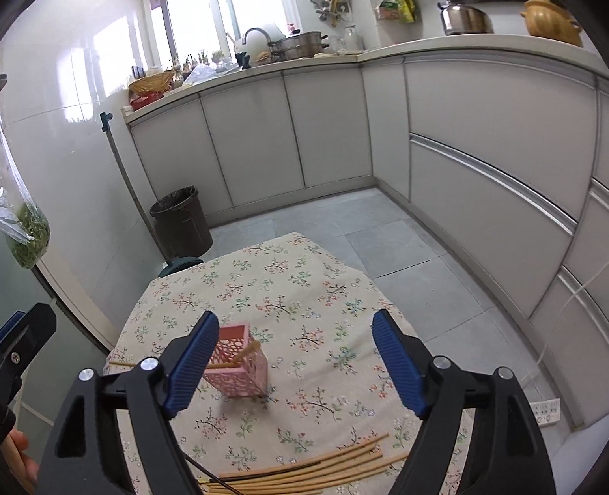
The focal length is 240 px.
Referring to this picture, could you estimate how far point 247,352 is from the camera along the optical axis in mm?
281

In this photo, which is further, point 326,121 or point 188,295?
point 326,121

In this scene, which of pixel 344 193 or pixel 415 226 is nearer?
pixel 415 226

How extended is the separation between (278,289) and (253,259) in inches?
5.06

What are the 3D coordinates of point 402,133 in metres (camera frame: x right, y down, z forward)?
(0.423, -0.489, 0.898)

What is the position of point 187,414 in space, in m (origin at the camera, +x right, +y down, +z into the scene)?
(-0.188, 0.272, 0.292)

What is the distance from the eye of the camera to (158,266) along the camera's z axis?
1.03 meters

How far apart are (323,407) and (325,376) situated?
51 millimetres

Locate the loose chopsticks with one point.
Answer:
[301,470]

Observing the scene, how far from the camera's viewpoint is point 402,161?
3.245ft

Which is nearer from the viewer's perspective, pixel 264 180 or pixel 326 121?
pixel 326 121

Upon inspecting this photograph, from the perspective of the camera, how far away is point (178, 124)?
0.96 meters

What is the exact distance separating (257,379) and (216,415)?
104mm

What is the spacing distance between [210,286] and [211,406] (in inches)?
11.12

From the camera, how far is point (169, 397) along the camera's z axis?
0.06 m

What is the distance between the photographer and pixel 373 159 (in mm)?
1272

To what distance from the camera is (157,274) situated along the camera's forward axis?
99.8cm

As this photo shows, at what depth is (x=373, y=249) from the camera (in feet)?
3.19
